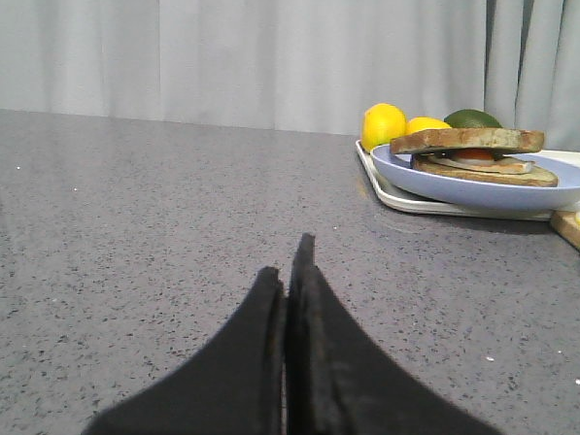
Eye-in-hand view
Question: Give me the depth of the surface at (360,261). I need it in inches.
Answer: 14.3 inches

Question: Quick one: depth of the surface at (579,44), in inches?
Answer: 28.5 inches

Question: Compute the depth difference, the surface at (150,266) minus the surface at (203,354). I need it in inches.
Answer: 10.2 inches

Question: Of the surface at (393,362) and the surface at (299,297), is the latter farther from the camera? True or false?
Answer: true

